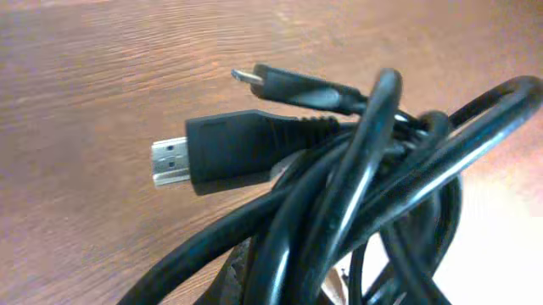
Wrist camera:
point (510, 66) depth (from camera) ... 448 millimetres
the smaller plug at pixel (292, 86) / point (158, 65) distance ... 224 millimetres
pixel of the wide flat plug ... (212, 152)
